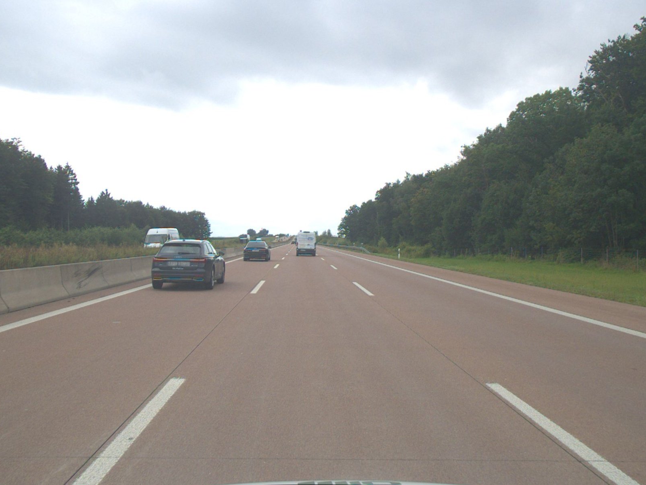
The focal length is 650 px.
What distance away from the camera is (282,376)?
743 centimetres

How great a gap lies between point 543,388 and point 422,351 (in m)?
2.52

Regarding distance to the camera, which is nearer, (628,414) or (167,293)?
(628,414)

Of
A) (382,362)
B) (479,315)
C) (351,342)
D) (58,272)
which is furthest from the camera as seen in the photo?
(58,272)

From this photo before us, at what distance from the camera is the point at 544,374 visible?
7885 mm

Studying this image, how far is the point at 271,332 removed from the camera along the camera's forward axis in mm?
11121

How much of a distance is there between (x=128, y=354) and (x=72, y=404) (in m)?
2.72

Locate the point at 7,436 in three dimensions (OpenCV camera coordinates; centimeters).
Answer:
(-246, 144, 505)

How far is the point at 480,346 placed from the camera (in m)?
9.93

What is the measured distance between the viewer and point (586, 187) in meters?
67.8

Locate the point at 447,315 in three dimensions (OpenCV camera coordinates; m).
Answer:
(2.70, 1.50, 14.16)

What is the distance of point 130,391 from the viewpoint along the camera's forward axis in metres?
6.64

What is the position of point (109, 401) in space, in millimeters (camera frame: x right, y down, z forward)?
(-2031, 1437, 6187)

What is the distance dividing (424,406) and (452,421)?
0.55 m

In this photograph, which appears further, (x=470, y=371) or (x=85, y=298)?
(x=85, y=298)

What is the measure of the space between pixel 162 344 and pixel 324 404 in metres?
4.15

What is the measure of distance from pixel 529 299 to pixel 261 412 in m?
14.0

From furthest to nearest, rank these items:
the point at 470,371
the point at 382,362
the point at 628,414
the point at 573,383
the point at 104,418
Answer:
the point at 382,362
the point at 470,371
the point at 573,383
the point at 628,414
the point at 104,418

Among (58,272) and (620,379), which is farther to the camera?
(58,272)

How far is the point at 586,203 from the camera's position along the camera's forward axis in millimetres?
64850

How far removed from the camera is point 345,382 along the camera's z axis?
723 cm

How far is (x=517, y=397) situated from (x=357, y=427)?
1.99 m

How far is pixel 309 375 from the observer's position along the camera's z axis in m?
7.56
